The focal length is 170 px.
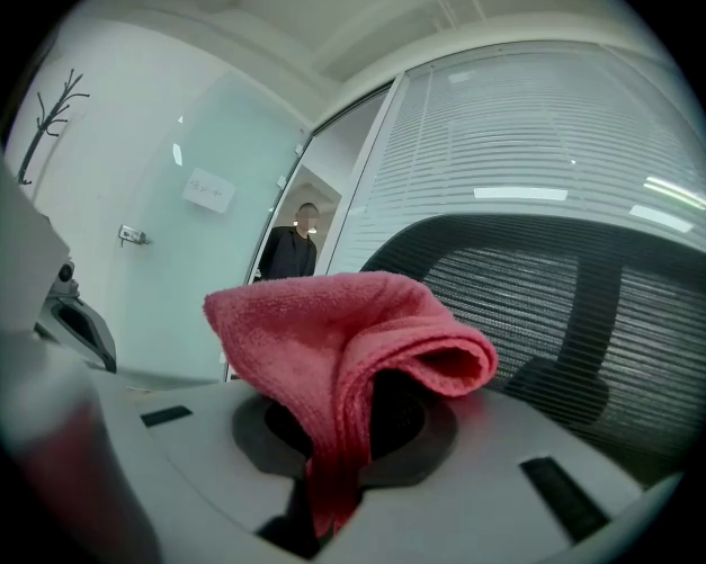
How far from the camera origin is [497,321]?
0.274ft

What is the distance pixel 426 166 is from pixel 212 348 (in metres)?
1.553

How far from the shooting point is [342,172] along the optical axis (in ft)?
5.748

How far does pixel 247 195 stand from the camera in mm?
983

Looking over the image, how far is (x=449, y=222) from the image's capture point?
10.9 centimetres

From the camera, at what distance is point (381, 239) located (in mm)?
395

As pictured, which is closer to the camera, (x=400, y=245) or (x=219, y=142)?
(x=400, y=245)

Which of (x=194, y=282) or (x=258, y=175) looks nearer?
(x=194, y=282)

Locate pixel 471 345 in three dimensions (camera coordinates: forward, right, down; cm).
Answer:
(6.2, 5.1, 2.7)

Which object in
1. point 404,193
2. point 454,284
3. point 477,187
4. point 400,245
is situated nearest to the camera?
point 454,284

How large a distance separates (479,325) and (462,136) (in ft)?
1.668

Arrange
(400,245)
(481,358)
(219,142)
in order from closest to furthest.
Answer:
(481,358), (400,245), (219,142)

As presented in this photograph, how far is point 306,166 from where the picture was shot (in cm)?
145.3

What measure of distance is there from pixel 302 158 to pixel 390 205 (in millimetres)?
1254

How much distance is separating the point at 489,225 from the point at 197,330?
4.724ft

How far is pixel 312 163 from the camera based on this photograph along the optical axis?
58.47 inches

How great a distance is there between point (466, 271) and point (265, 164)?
1438 millimetres

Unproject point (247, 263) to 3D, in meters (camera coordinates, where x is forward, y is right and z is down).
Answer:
(1.087, -0.751, -0.125)

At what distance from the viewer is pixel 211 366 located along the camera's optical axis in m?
0.964

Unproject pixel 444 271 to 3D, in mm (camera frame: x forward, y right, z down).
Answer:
(104, 60, -7)

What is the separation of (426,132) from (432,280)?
567 millimetres

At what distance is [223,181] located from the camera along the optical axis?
841 millimetres

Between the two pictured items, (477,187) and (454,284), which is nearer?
(454,284)
